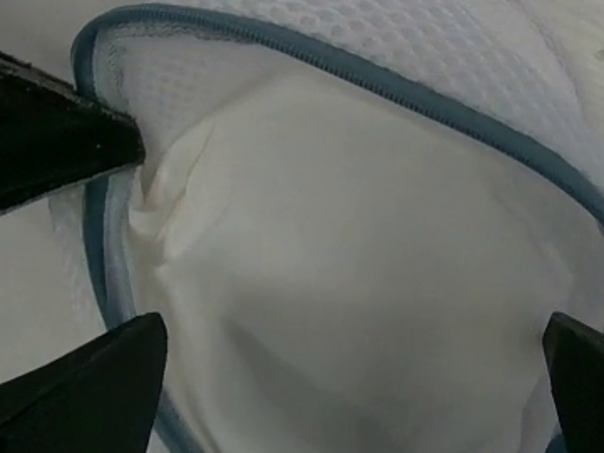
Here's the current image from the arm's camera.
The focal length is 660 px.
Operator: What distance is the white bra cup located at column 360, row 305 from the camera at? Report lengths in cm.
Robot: Somewhere near 16.6 centimetres.
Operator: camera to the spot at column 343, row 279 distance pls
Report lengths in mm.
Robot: The camera is 166 millimetres from the spot at column 343, row 279.
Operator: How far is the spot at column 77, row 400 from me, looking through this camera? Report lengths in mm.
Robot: Depth: 106 millimetres.
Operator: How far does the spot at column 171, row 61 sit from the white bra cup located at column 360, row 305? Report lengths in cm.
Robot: Straight line: 7.7 centimetres.
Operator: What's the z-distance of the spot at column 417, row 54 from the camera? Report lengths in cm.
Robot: It's about 14.5 centimetres away.
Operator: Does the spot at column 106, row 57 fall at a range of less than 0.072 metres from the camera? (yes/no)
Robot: no
